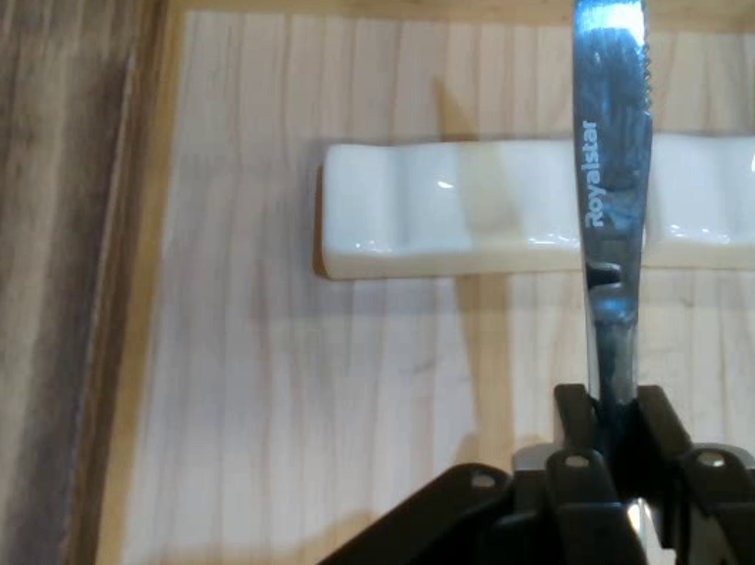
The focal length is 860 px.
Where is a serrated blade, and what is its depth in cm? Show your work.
Pixel: (613, 121)
Endpoints: (578, 178), (647, 177)
Span in the image = √((647 - 578)² + (178 - 177)²) = 69 px
Actual span ≈ 1.3 cm
Depth = focal length × actual span / span in the image = 860 × 1.3 / 69 = 16.2 cm
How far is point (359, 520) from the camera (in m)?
0.266
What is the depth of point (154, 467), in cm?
26.7
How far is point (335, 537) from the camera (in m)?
0.264
